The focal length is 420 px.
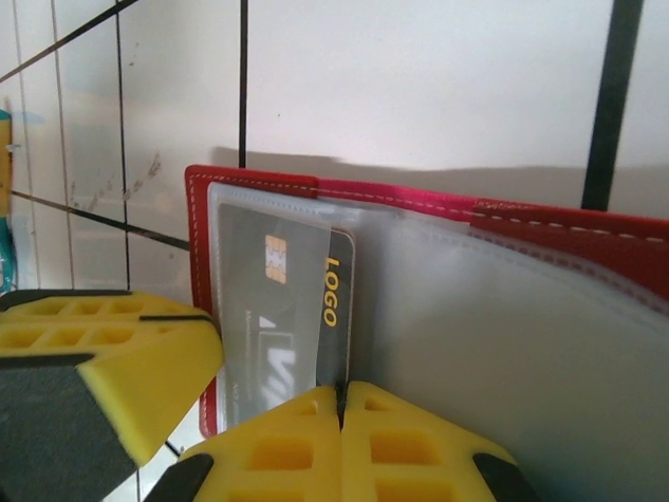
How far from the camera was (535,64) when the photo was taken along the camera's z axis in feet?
0.236

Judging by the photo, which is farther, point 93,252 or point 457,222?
point 93,252

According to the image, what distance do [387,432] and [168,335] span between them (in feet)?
0.247

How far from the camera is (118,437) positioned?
0.107m

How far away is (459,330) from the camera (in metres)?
0.084

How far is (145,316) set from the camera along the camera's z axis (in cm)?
13.0

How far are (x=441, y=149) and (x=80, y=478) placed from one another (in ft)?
0.397

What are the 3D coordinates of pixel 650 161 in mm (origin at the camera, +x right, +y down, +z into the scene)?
(47, -13, 62)

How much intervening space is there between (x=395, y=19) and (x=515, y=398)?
81mm

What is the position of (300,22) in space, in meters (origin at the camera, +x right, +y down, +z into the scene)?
(-0.009, -0.060, 0.110)

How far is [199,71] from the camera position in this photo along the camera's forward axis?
0.479 ft

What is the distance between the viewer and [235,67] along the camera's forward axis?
0.131 metres

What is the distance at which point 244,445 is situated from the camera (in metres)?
0.066

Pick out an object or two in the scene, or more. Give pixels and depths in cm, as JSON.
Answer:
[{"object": "red cover", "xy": [544, 225], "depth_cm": 6.8}]

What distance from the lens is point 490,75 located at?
0.254 feet

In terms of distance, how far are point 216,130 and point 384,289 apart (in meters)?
0.085

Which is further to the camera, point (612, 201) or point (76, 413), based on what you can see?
point (76, 413)
